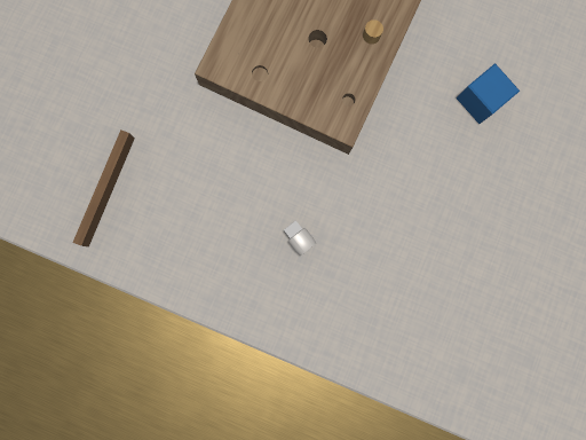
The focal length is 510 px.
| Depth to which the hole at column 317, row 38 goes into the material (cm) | 1.9 |
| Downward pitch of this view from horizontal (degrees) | 84 |
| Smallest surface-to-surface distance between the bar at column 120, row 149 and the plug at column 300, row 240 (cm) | 15.7 |
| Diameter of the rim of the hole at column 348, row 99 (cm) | 1.2 |
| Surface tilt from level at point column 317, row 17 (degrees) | 0 |
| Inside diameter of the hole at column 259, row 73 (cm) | 1.5 |
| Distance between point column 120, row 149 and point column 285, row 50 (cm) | 16.8 |
